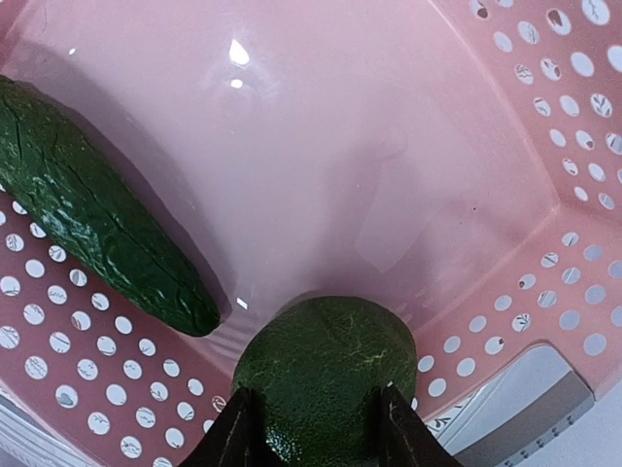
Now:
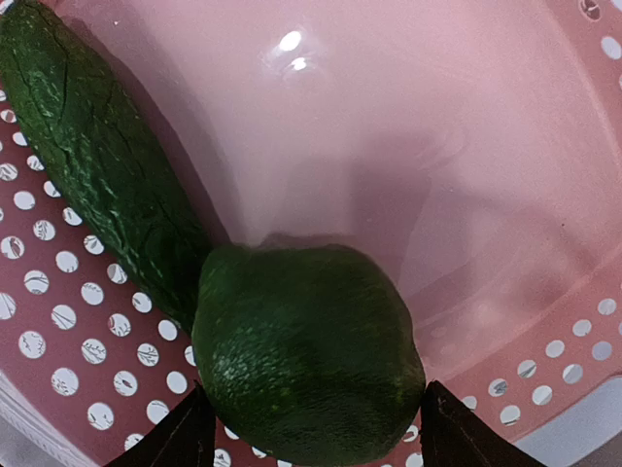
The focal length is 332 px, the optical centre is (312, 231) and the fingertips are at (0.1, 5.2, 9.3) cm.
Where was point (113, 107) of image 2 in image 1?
[60, 147]
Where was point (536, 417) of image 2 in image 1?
[491, 366]
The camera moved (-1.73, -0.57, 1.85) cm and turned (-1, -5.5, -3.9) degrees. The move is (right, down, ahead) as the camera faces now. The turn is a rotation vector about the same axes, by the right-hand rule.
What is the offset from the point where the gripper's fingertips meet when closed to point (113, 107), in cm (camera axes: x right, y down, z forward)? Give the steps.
Same point in image 1: (60, 147)
Lens distortion: too large to triangulate
Estimated depth ≈ 8.9 cm
Right of the camera ≈ -6.4 cm
Down from the camera ≈ -4.0 cm
From the fingertips = (right, down, depth) - fingertips = (-6.4, -4.0, 8.9) - (0.1, 5.2, 9.3) = (-6.5, -9.2, -0.4) cm
If I closed now, would that point be between the fingertips? no
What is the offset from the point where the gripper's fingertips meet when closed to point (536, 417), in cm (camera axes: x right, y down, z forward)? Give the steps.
Same point in image 1: (491, 366)
Lens distortion: too large to triangulate
Estimated depth ≈ 9.1 cm
Right of the camera ≈ 8.4 cm
Down from the camera ≈ 7.0 cm
From the fingertips = (right, down, depth) - fingertips = (8.4, 7.0, 9.1) - (0.1, 5.2, 9.3) = (8.3, 1.8, -0.2) cm
If I closed now, would that point be between the fingertips? no
